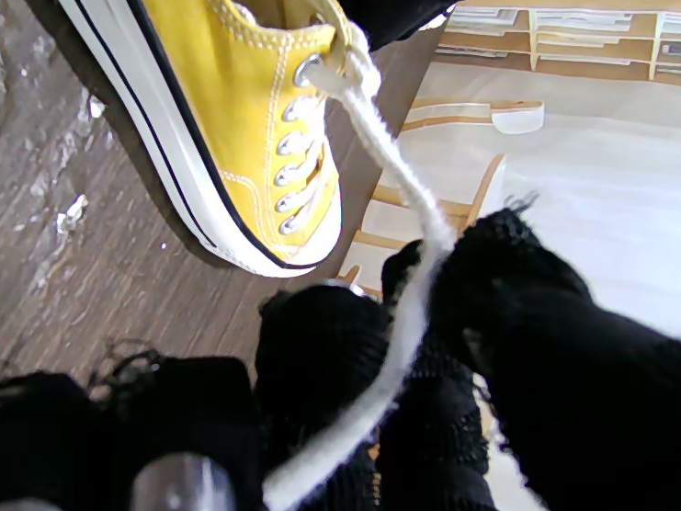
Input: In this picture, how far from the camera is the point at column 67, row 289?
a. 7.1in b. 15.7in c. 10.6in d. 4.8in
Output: a. 7.1in
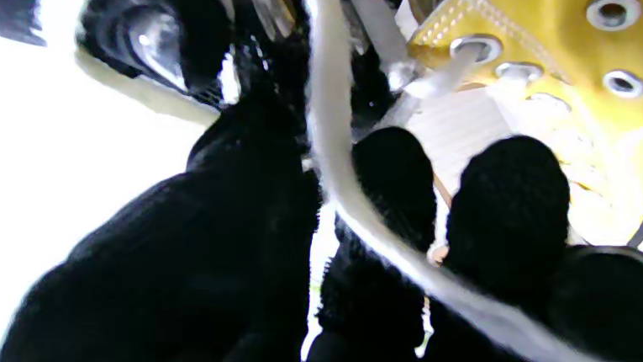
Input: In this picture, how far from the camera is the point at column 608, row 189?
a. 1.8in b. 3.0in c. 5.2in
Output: c. 5.2in
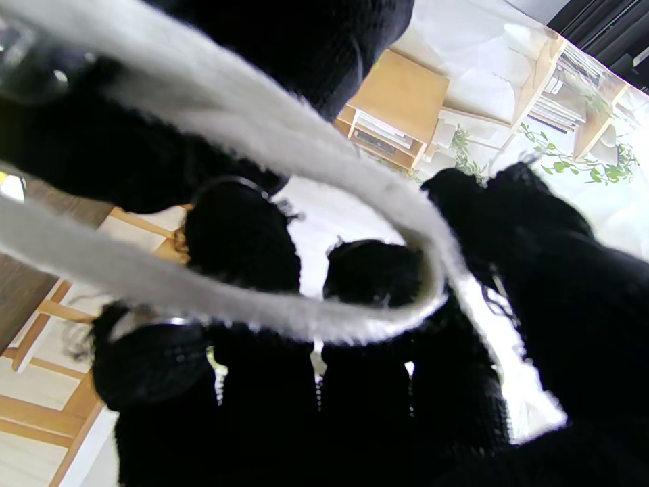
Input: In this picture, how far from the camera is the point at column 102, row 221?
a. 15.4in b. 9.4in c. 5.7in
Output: a. 15.4in
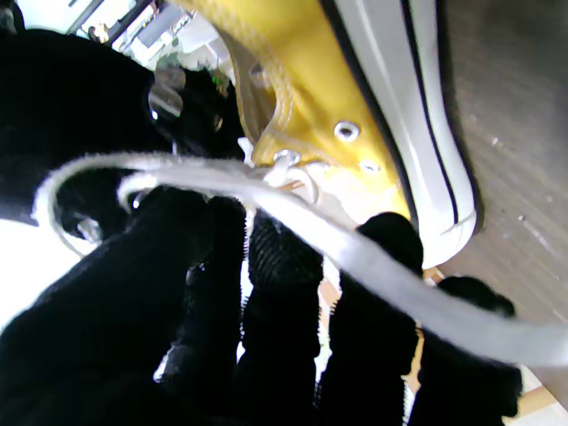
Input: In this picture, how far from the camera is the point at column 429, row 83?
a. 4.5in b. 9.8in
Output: a. 4.5in
